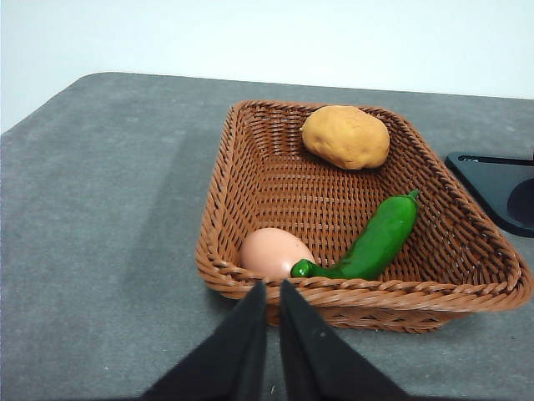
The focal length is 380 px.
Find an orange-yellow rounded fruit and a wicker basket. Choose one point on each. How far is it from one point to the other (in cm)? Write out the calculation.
Orange-yellow rounded fruit: pixel (345, 136), depth ≈ 37.7 cm
Wicker basket: pixel (249, 166), depth ≈ 37.2 cm
Difference in the image plane ≈ 10.0 cm
Depth difference = 37.7 - 37.2 = 0.5 cm
Total distance = sqrt(difference in the image plane^2 + depth difference^2) = sqrt(10.0^2 + 0.5^2) = 10.0 cm
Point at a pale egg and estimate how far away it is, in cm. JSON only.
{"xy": [275, 254], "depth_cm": 24.1}
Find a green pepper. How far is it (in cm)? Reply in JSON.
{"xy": [375, 241], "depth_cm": 27.3}
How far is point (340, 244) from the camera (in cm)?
31.3
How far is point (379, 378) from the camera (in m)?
0.071
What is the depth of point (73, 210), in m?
0.343
